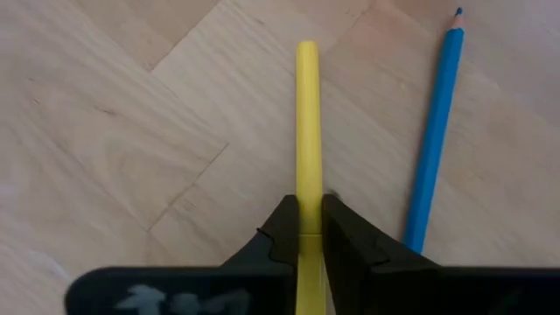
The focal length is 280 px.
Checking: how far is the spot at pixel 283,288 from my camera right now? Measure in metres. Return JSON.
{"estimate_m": 0.036}
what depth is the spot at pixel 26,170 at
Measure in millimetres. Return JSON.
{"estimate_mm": 100}
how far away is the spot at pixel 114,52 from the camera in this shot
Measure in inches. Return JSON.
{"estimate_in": 4.3}
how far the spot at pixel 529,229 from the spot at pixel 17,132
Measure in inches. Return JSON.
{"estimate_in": 7.6}
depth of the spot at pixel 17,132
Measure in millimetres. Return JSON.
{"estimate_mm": 102}
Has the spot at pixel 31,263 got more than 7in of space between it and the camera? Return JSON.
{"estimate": false}
